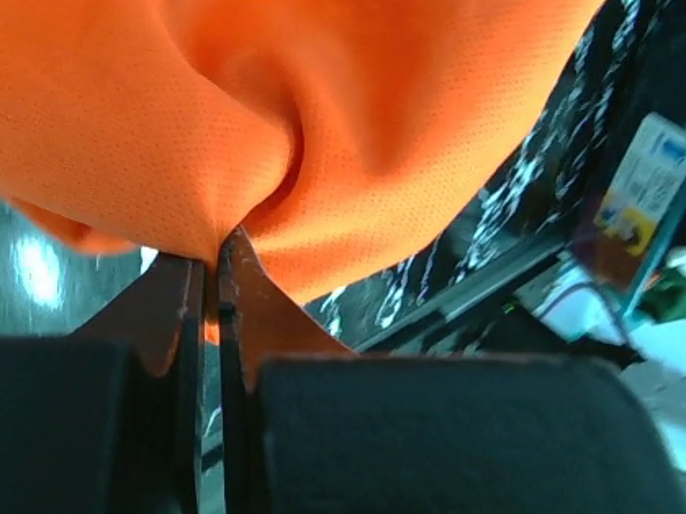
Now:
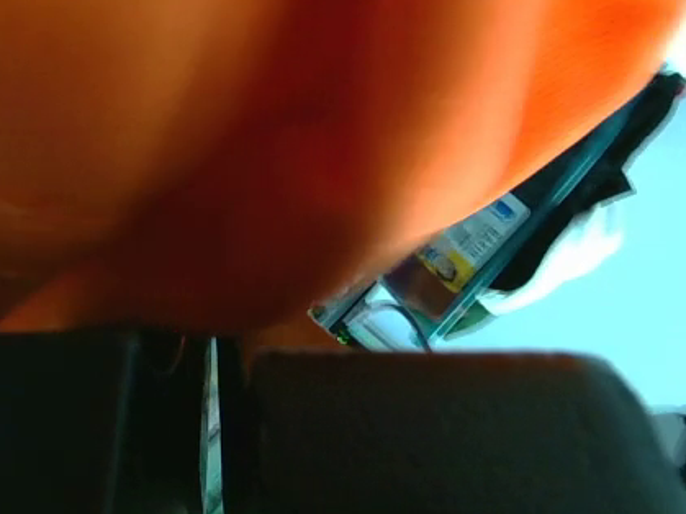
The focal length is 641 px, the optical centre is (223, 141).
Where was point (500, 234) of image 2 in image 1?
[674, 178]
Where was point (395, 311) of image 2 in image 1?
[582, 288]
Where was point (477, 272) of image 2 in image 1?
[657, 228]
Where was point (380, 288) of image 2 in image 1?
[567, 263]
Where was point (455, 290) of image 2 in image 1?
[638, 254]
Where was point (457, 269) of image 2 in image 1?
[636, 228]
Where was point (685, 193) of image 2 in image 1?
out of view
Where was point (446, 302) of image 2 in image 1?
[632, 269]
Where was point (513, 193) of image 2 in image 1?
[680, 130]
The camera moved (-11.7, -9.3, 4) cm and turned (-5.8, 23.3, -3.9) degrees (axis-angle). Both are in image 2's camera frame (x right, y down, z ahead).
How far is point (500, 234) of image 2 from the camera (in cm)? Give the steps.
In image 1: (674, 178)
Lens distortion: small
Without the rotation = (674, 178) rotated by (5.8, -23.3, 3.9) degrees = (356, 129)
Shift in x = 356 - 500 = -144 px
Pixels from centre = 356 - 223 = 133 px
Depth = (focal length * move right - pixels from centre * move ahead) / shift = (641 * (-11.7) - 133 * 4) / (-144) = (-7499.7 - 532) / (-144) = -8031.7 / (-144) = 55.8 cm
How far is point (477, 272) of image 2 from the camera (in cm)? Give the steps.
In image 1: (657, 228)
Lens distortion: small
Without the rotation = (657, 228) rotated by (5.8, -23.3, 3.9) degrees = (340, 170)
Shift in x = 340 - 477 = -137 px
Pixels from centre = 340 - 223 = 117 px
Depth = (focal length * move right - pixels from centre * move ahead) / shift = (641 * (-11.7) - 117 * 4) / (-137) = (-7499.7 - 468) / (-137) = -7967.7 / (-137) = 58.2 cm
